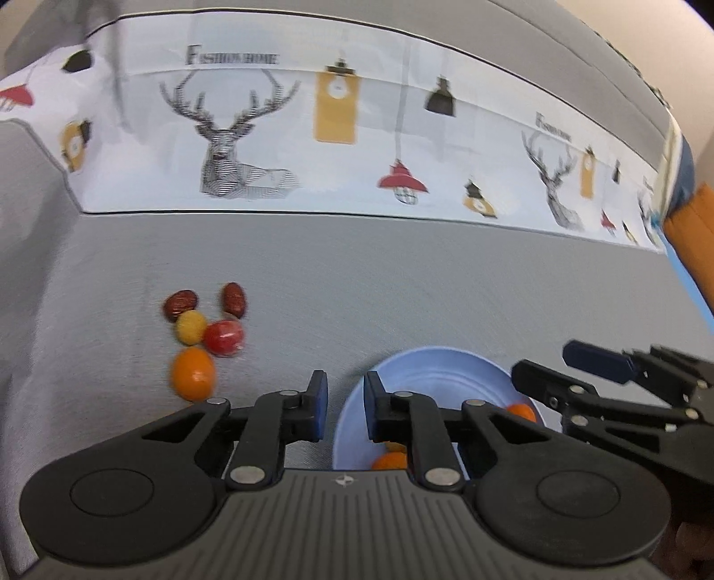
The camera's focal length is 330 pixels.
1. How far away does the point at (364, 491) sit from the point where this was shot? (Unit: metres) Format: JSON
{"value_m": 0.057}
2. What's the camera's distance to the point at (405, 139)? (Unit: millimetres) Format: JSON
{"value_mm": 458}
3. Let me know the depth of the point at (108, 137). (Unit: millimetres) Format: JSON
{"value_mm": 323}
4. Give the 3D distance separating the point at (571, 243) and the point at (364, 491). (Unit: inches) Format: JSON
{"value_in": 25.9}
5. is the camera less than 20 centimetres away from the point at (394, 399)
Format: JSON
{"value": true}
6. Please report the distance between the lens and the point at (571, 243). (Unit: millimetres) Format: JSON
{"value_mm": 531}
